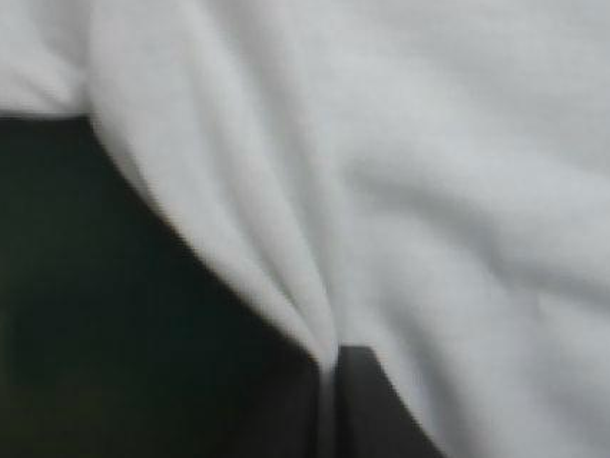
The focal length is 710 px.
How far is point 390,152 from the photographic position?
11.2 cm

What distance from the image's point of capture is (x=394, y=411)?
9.4 cm

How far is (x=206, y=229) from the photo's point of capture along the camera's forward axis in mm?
113

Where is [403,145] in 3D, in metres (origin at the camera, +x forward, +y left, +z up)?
(0.112, -0.016, 0.013)

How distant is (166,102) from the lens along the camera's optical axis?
11.3 cm

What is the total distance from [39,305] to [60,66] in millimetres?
38

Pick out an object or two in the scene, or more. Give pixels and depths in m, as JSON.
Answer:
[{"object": "cover", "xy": [503, 162], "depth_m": 0.112}, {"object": "T-shirt", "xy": [560, 119], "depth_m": 0.113}]

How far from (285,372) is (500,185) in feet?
0.146

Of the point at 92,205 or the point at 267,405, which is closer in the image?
the point at 267,405

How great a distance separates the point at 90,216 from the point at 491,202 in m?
0.064

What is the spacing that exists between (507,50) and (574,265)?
0.036 metres

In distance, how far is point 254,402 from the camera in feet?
0.321

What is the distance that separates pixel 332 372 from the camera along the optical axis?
0.371 ft

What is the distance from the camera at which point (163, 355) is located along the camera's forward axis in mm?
117

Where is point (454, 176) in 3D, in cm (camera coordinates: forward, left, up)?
(11.1, -2.4, 0.8)

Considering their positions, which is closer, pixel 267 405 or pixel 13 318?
pixel 267 405

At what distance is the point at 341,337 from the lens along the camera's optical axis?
116mm
